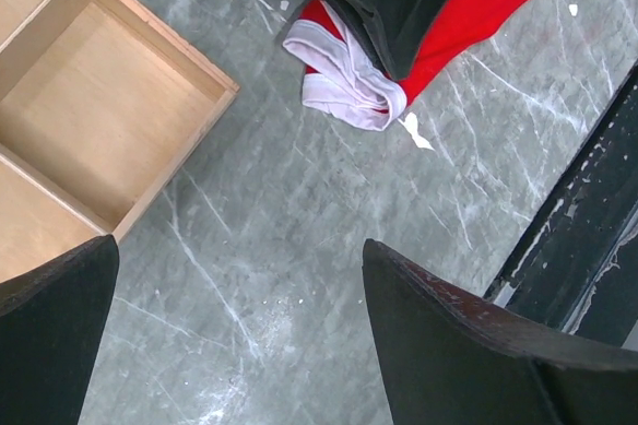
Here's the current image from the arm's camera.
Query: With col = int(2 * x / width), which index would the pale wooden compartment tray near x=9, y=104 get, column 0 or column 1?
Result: column 0
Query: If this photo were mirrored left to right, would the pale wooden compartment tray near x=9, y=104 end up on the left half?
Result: no
